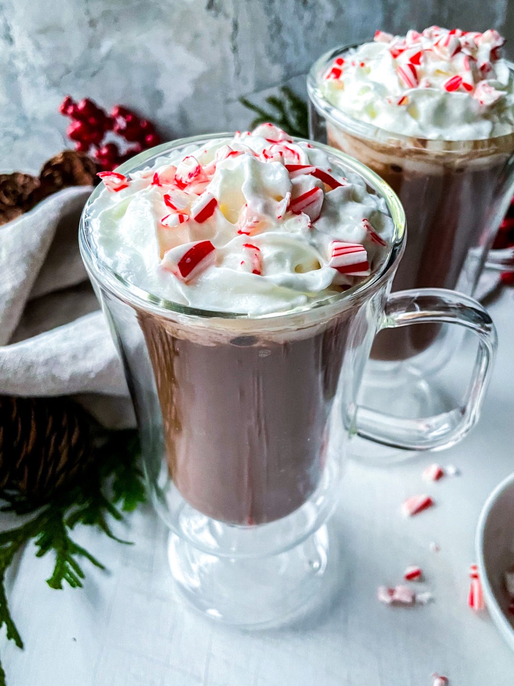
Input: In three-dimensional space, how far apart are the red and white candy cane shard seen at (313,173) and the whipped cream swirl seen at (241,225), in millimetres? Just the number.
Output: 27
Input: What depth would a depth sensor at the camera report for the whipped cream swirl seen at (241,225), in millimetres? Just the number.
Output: 248
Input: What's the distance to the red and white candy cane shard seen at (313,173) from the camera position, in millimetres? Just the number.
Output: 259
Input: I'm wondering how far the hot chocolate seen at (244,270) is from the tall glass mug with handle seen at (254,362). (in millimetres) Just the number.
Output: 29
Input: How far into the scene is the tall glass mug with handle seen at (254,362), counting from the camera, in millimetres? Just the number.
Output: 253
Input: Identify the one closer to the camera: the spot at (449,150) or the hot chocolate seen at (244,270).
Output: hot chocolate seen at (244,270)
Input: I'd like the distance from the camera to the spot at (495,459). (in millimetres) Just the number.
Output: 362
